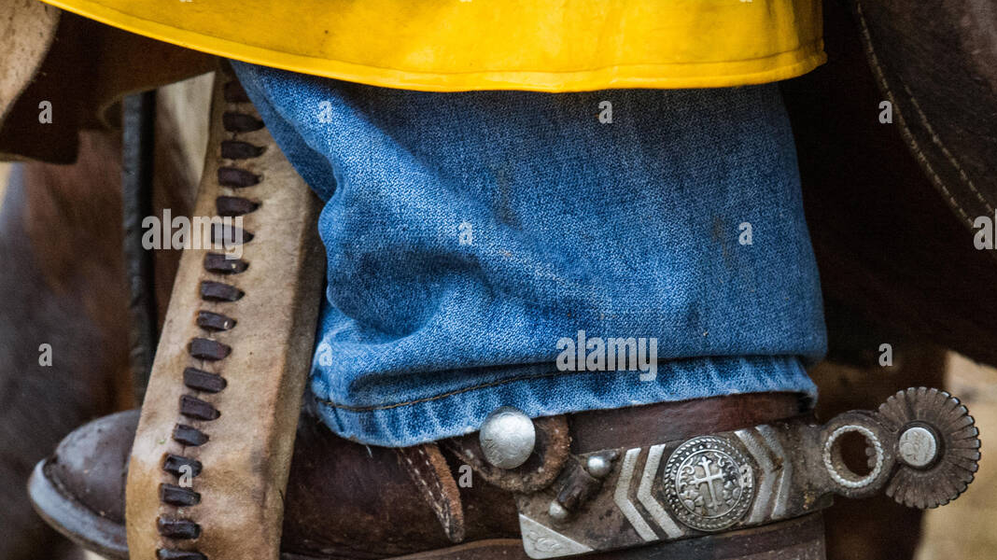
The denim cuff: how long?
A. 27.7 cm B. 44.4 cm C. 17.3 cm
C

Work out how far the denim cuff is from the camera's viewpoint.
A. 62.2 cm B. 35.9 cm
A

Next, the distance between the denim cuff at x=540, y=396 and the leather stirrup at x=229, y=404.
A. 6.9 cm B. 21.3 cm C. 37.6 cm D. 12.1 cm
D

